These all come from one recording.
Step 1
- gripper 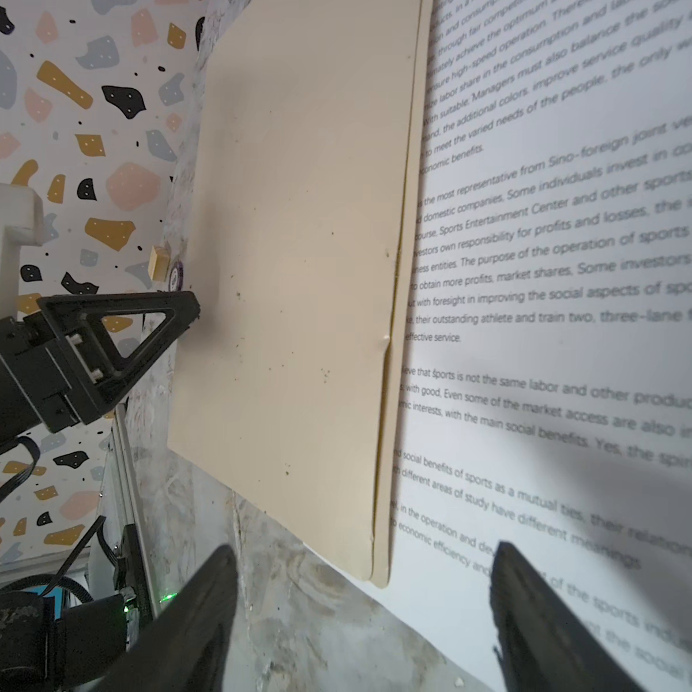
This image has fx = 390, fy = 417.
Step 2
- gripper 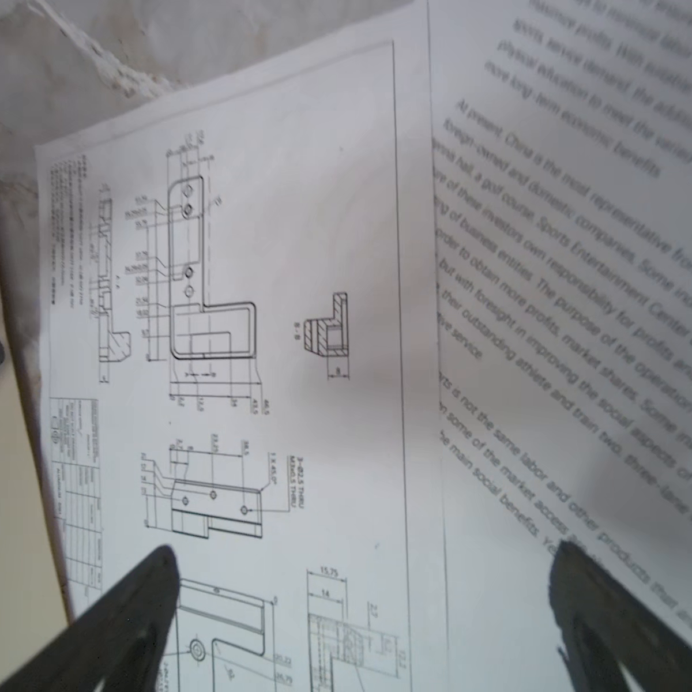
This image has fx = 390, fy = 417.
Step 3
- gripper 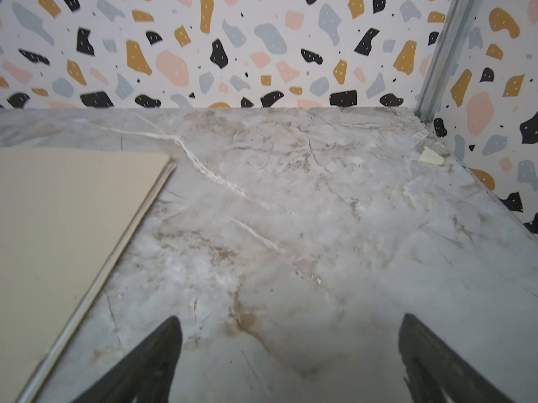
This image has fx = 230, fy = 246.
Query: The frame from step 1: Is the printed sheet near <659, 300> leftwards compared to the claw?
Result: No
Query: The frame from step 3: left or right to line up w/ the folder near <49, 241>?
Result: Left for the folder near <49, 241>.
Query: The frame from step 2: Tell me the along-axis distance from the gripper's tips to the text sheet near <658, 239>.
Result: Estimated 4.0 centimeters.
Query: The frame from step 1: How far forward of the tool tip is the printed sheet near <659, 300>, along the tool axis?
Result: 2.6 centimeters more.
